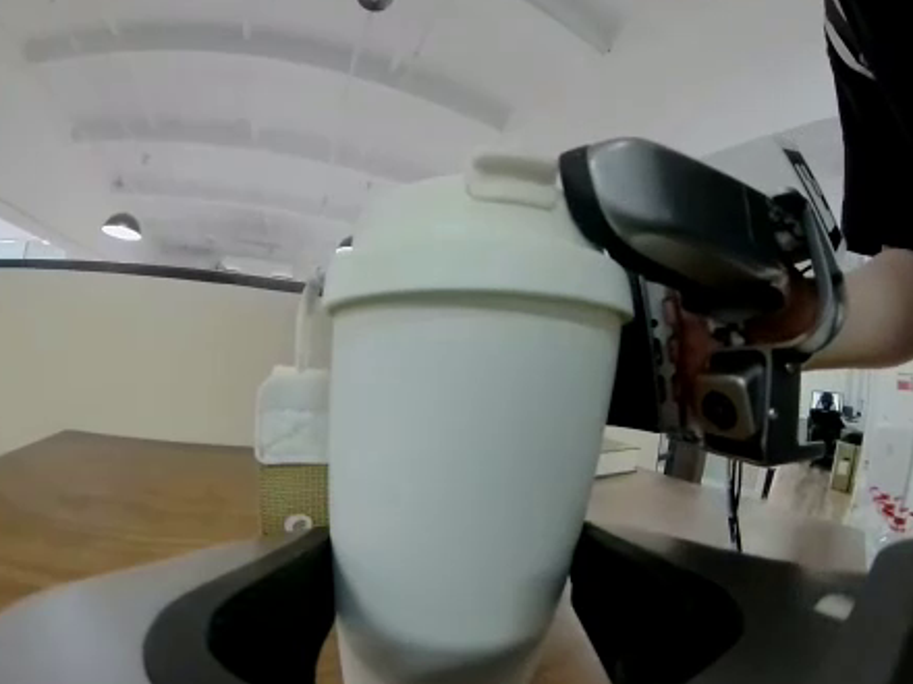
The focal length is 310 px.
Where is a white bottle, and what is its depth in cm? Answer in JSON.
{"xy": [469, 475], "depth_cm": 5.4}
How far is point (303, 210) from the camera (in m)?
4.362
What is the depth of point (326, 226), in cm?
487.2
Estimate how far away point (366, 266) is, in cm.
5.3
